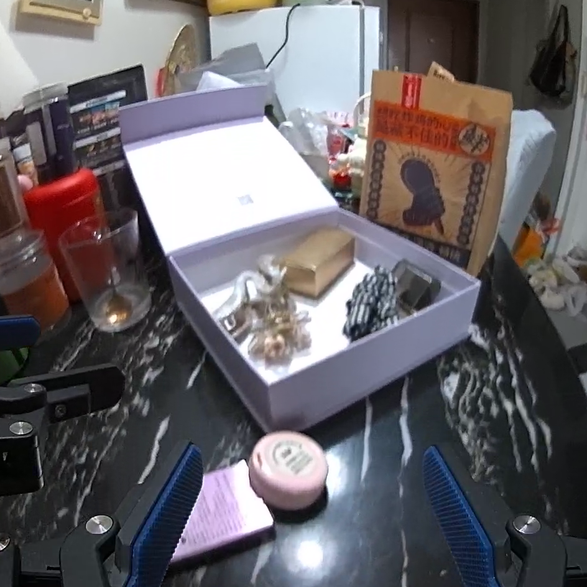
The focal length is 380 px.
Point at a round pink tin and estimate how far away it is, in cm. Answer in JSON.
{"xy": [288, 468], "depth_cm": 21.7}
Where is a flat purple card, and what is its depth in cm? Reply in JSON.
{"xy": [221, 508], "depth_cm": 20.9}
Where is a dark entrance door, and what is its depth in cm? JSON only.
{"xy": [429, 36], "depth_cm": 268.7}
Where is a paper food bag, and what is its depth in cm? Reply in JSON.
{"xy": [436, 161], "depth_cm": 35.8}
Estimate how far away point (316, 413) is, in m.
0.273
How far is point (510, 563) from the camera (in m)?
0.065
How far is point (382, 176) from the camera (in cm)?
40.1
